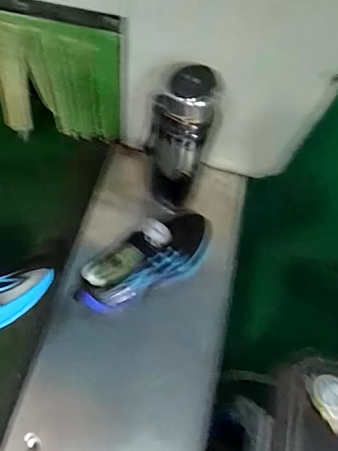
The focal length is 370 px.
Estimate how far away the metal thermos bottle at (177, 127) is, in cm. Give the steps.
Opposite edges: (195, 63), (165, 207)
True size ≈ 20.2 cm
Size in pixels = sqrt((195 - 165)^2 + (207 - 63)^2) = 147 px
Distance from the camera = focal length * true size / size in pixels = 370 * 20.2 / 147 = 50.8 cm
